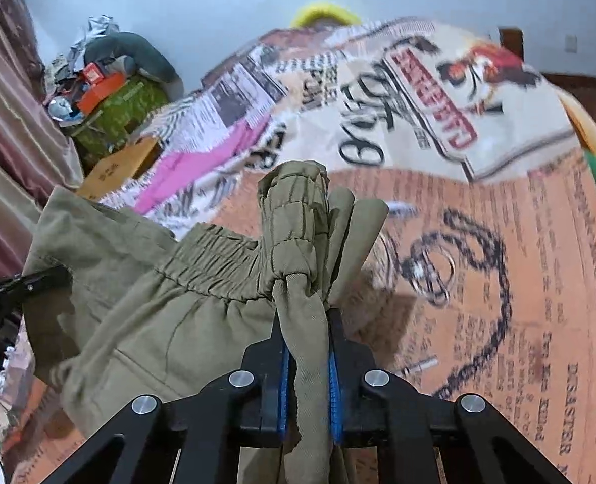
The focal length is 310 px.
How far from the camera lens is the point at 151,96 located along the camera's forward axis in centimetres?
150.6

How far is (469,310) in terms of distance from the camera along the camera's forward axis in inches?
7.58

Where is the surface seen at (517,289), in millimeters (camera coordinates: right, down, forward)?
(167, 36, 193)

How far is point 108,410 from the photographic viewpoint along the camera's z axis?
0.515ft

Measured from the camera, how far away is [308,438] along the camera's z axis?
0.267 feet

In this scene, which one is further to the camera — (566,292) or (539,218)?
(539,218)

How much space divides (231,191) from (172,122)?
0.759m

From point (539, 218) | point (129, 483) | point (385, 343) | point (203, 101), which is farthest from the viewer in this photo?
point (203, 101)

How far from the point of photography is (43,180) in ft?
4.294

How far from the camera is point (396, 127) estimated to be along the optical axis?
0.336 metres

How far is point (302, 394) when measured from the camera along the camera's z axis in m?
0.089

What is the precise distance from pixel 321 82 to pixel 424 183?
33.9cm

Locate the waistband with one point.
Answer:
(221, 257)

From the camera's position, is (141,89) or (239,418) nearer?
(239,418)

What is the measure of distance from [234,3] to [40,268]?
153.2cm

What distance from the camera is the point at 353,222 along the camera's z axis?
14.8cm

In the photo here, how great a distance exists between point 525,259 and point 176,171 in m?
0.539

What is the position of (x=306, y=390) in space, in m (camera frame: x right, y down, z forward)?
(0.002, 0.046, 0.089)
